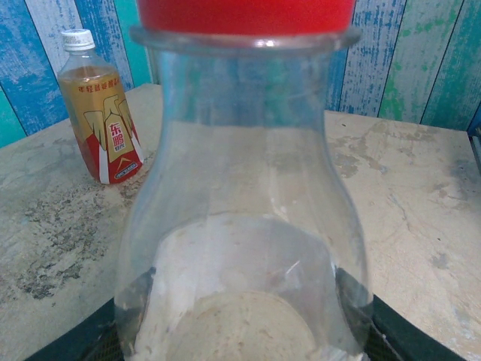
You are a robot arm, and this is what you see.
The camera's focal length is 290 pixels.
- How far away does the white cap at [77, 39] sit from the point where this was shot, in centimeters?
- ~31.0 centimeters
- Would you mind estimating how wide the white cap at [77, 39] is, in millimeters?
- ~20 millimeters
